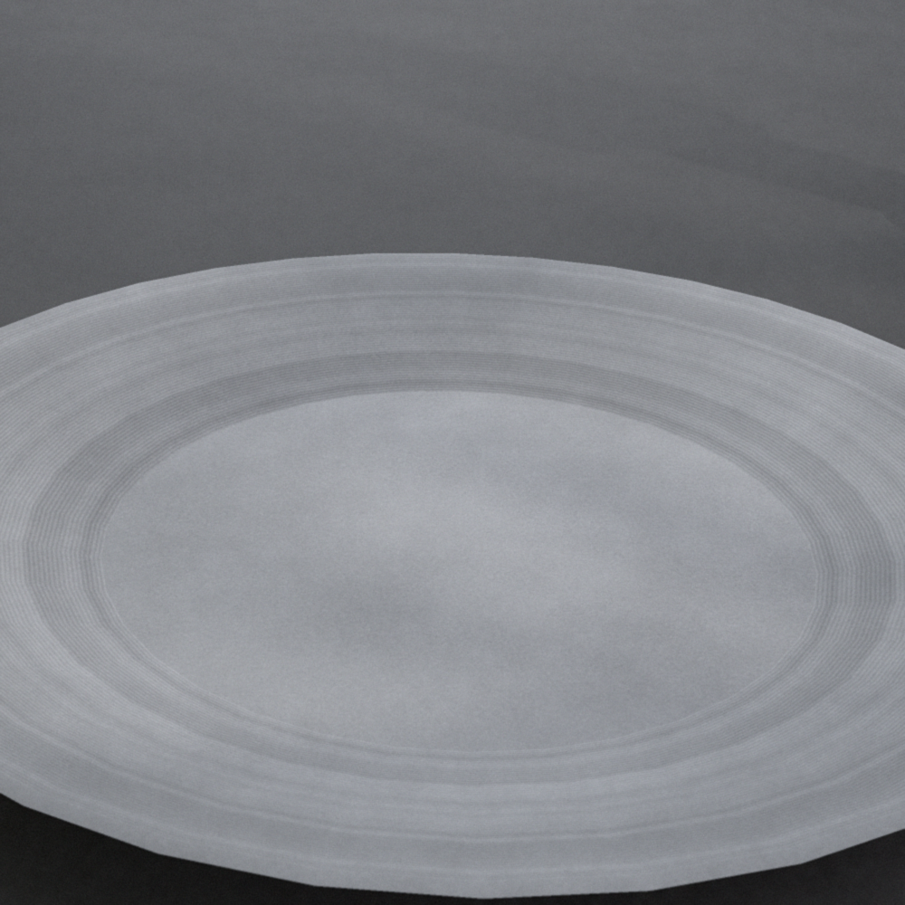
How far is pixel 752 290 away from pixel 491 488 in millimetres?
161

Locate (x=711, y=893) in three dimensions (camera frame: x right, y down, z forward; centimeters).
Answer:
(3.9, 6.6, 23.1)

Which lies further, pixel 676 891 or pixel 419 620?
pixel 419 620

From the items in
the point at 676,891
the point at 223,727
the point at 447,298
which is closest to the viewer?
the point at 676,891

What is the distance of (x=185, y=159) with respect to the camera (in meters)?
0.568

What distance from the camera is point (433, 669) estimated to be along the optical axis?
27.4cm

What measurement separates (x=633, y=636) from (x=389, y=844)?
8.7cm

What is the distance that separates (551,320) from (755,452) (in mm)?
73

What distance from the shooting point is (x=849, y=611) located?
0.956 feet

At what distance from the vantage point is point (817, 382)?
1.202 feet

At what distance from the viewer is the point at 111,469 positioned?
0.334m

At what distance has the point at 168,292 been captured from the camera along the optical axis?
0.391m

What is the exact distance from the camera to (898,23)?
2.791ft

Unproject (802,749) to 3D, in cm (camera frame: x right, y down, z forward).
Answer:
(5.5, 4.7, 24.3)

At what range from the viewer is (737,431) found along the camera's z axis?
359 mm

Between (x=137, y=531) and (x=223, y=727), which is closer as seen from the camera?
(x=223, y=727)

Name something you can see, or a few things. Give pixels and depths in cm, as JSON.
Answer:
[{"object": "plate", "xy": [453, 575], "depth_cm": 30.3}]

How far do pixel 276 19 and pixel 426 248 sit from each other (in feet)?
1.189
